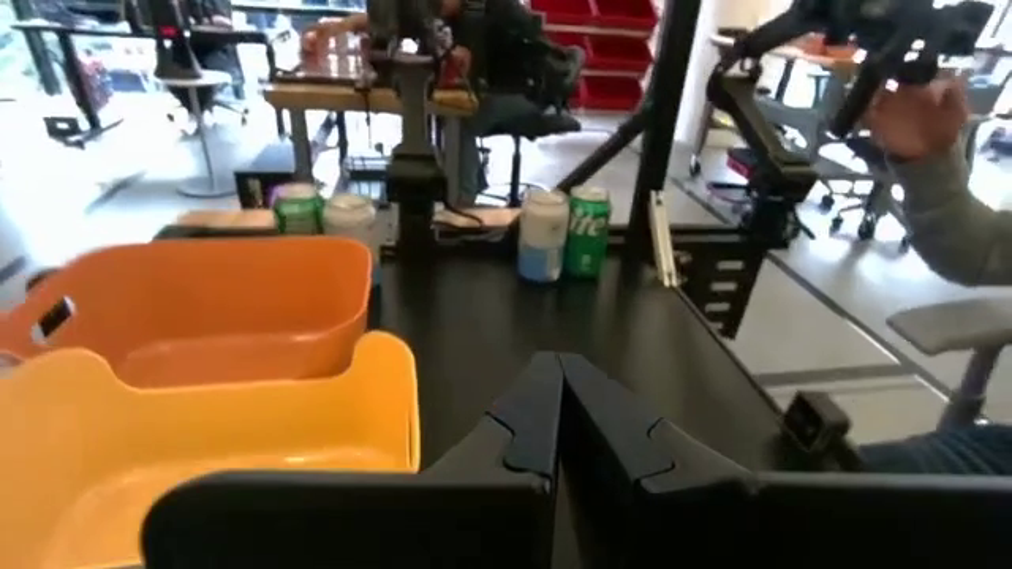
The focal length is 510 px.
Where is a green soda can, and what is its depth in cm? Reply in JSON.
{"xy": [296, 206], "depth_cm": 63.3}
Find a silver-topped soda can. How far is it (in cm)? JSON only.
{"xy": [546, 204], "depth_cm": 68.1}
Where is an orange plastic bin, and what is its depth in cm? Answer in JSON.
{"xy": [201, 310], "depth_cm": 55.6}
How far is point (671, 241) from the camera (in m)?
0.84
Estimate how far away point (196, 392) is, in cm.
40.7
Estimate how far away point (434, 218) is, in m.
0.84
